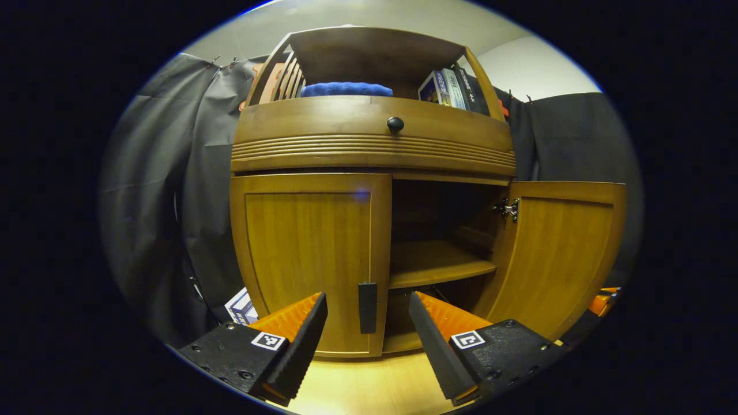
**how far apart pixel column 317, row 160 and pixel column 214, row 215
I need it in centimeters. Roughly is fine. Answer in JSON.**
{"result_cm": 54}

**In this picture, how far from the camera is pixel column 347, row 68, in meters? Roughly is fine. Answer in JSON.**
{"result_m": 0.52}

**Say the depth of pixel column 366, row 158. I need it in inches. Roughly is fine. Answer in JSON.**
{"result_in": 10}

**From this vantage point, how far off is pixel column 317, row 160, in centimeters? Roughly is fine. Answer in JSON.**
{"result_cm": 25}

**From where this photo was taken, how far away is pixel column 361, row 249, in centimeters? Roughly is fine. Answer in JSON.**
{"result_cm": 27}

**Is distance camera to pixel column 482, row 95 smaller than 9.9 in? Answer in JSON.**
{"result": false}

